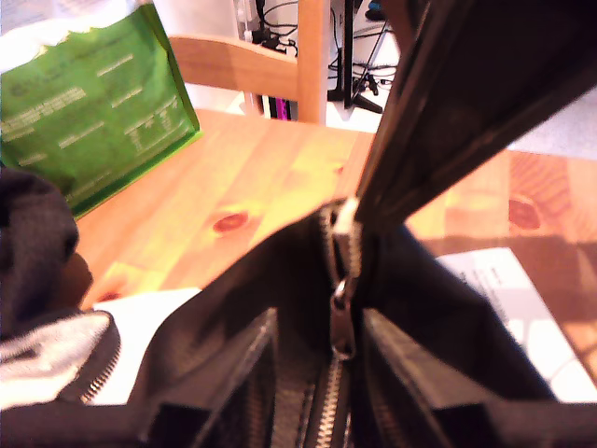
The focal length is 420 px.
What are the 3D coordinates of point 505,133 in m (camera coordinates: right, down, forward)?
(0.049, -0.023, 0.103)

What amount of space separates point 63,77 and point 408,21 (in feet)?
0.890

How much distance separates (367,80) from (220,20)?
40.7 centimetres

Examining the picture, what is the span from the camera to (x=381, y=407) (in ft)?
0.345

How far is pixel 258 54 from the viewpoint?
0.507 metres

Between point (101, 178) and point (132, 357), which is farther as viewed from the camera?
point (101, 178)

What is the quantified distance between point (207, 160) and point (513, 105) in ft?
1.132

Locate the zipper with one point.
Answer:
[327, 411]

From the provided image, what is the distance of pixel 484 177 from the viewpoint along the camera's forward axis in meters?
0.369

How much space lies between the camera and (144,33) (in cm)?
34.7

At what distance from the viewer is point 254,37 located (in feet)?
3.637

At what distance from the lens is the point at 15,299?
0.246 metres

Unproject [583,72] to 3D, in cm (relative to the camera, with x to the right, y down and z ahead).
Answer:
(6.4, -3.6, 9.6)

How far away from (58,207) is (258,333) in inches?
9.07

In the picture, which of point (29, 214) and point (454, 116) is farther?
point (29, 214)

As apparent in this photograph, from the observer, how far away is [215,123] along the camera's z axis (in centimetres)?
45.6

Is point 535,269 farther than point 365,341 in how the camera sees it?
Yes

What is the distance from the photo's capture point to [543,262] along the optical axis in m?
0.303
